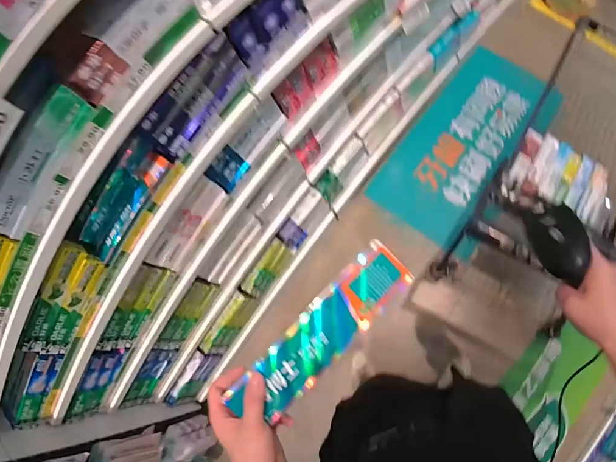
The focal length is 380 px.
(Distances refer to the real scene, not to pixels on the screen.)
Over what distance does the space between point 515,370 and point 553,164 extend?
0.804m

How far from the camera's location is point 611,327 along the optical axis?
263 mm

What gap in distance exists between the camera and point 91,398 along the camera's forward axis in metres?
0.799

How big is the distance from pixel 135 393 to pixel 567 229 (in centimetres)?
117.9

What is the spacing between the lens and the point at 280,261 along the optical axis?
1.322m

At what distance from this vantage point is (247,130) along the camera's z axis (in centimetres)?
82.2

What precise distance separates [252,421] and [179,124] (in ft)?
1.762

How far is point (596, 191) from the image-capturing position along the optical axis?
813 mm

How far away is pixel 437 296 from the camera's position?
134.8cm

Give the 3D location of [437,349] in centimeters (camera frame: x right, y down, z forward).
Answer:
(48.4, 43.8, 129.4)

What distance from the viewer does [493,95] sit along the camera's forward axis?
1.536m

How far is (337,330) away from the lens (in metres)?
0.366

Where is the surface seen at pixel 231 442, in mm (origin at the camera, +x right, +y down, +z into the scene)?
(-81, 206, 323)

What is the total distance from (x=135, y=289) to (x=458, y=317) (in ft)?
3.674

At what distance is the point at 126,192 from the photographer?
2.183 ft

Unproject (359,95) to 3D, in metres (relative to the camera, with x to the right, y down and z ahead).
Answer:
(0.154, -0.434, 1.132)
